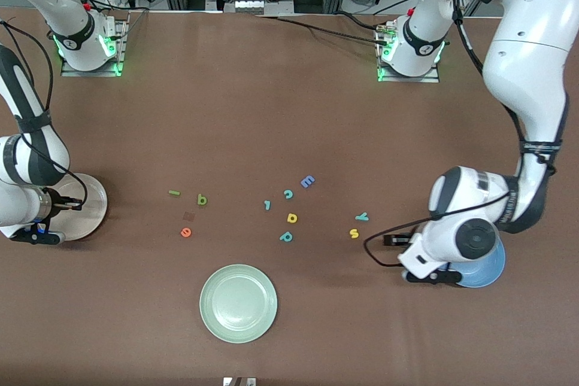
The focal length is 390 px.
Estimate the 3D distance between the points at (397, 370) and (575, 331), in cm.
47.9
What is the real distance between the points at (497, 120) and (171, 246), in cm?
106.0
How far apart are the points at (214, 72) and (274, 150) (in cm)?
33.3
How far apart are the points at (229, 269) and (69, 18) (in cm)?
82.8
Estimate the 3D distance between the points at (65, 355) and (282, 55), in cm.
108.6
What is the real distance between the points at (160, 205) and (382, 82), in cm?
80.6
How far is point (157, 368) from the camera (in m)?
0.98
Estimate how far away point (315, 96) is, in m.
1.24
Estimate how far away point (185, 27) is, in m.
1.32
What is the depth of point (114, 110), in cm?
121.9
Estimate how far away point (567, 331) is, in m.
1.01
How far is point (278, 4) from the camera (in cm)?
222.8
